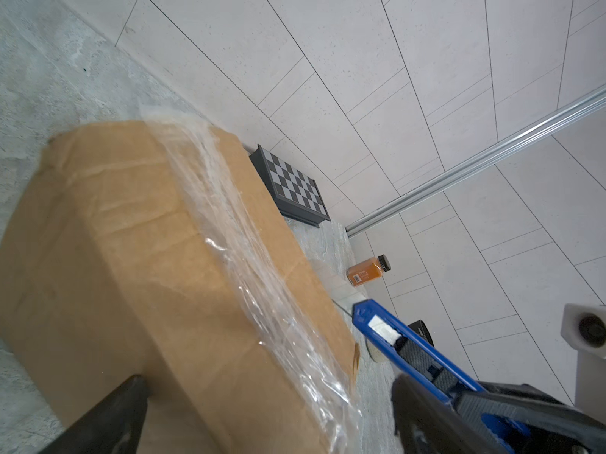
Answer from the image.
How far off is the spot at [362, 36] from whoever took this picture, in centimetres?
I'd estimate 48.1 cm.
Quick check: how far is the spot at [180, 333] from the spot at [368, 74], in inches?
~22.7 in
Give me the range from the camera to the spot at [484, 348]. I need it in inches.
Estimated at 26.7 in.
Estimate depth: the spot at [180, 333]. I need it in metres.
About 0.085 m from the camera.
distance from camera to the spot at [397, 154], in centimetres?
Somewhere near 74.0 cm.
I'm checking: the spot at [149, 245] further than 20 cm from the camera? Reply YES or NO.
NO.
